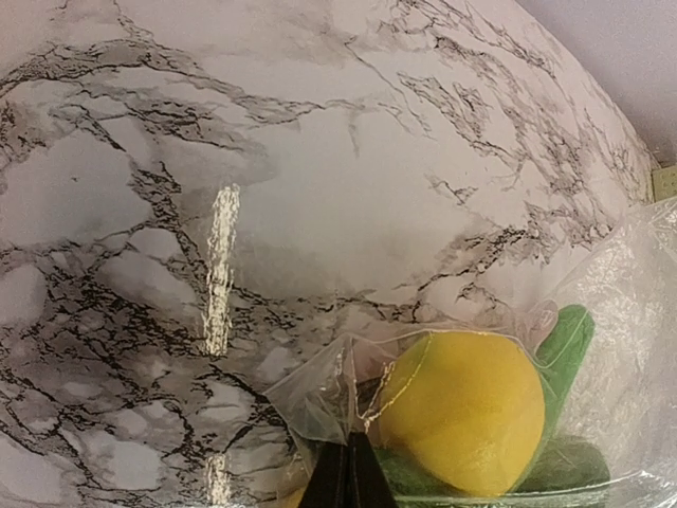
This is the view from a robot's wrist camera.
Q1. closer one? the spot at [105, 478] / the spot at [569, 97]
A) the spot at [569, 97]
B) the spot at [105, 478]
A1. B

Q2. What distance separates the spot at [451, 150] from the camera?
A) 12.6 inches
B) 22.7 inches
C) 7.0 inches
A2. C

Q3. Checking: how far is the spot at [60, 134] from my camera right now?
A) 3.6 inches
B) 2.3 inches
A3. A

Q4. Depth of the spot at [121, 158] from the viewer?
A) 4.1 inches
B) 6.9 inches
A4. A

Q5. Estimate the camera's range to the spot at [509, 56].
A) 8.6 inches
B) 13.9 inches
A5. A

